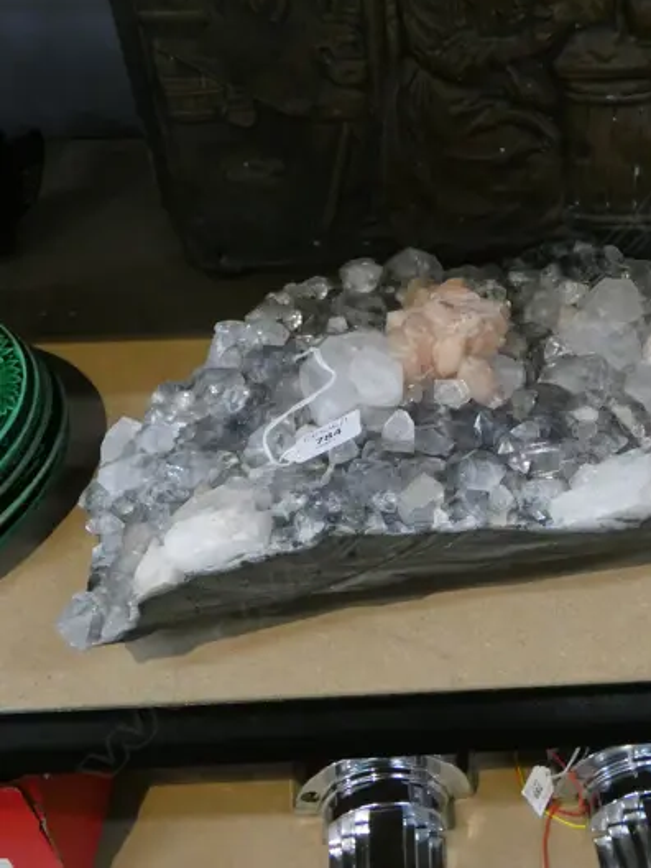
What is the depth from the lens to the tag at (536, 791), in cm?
86.0
